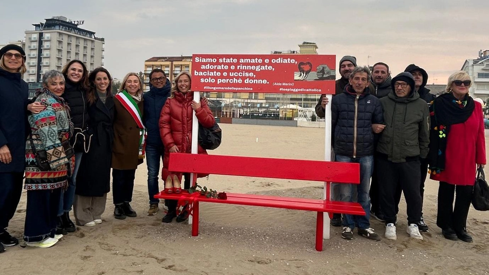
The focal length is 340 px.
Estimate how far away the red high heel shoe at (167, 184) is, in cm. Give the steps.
Edge pixels: (168, 175), (168, 193)
Physical size across the line of sight ≈ 24.6 cm
Size in the image = 193 - 175 = 18 px
Distance from the camera = focal length · physical size / size in the image = 340 · 24.6 / 18 = 464.7 cm
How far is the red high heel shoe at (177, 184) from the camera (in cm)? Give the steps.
Edge pixels: (175, 174), (177, 193)
Physical size across the line of sight ≈ 24.9 cm
Size in the image = √((177 - 175)² + (193 - 174)²) = 19 px
Distance from the camera = focal length · physical size / size in the image = 340 · 24.9 / 19 = 445.6 cm
